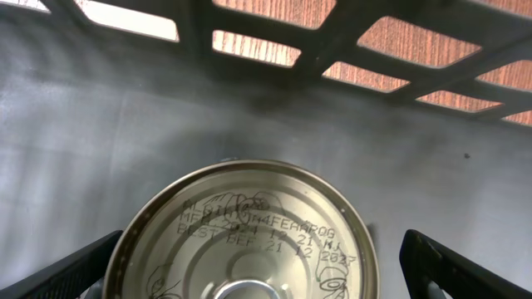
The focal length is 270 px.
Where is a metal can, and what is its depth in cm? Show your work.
Pixel: (250, 232)
Edges: (125, 229), (366, 229)
Size in the image = 366 - 125 = 241 px
Physical size: about 6.9 cm
Depth = focal length * physical size / size in the image = 270 * 6.9 / 241 = 7.7 cm
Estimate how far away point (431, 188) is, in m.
0.123
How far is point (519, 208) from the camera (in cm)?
13.2
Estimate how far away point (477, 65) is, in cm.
7.2
